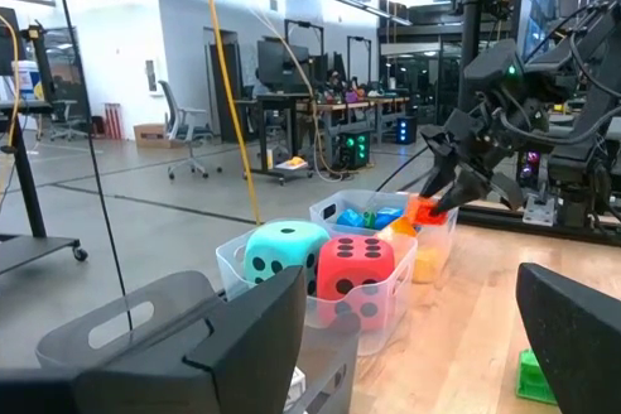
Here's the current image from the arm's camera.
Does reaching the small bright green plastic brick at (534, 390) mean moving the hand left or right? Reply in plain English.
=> Right, no doubt.
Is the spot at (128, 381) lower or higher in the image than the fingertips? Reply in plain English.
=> The spot at (128, 381) is lower in the image.
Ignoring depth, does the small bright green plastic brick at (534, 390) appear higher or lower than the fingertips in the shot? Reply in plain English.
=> In the shot, the small bright green plastic brick at (534, 390) appears lower than the fingertips.
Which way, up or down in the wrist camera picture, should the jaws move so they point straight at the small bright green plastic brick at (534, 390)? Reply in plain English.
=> Down, toward the small bright green plastic brick at (534, 390).
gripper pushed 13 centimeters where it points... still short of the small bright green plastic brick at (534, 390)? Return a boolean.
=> true
